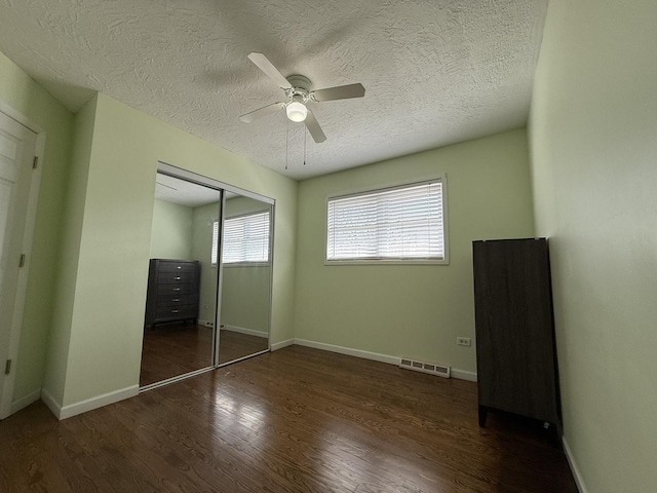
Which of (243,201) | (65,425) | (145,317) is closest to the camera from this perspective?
(65,425)

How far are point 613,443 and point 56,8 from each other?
137 inches

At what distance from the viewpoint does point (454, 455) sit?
1717mm

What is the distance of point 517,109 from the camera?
2539mm

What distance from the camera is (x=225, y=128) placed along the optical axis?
2912 millimetres

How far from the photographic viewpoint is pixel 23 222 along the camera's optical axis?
215 cm

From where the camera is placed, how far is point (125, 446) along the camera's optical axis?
177 centimetres

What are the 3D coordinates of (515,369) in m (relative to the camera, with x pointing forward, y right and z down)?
(1.96, 1.37, 0.89)

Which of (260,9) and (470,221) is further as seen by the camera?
(470,221)

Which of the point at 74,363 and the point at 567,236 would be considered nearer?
the point at 567,236

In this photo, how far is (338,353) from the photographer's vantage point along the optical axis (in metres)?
3.80

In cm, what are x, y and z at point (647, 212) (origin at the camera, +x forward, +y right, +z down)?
(73, 87, -9)

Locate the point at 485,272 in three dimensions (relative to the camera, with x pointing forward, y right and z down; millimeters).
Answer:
(2174, 1264, 211)

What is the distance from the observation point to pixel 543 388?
1866 millimetres

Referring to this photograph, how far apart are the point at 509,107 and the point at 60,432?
4461 millimetres

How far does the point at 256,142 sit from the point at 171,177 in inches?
39.6

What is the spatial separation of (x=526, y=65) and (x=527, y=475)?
2.71 meters

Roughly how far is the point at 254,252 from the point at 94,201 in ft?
6.07

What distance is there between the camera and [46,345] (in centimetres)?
236

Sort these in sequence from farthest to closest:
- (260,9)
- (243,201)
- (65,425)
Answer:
(243,201)
(65,425)
(260,9)

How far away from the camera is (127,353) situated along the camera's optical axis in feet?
7.97

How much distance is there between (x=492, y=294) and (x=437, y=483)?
1.32m
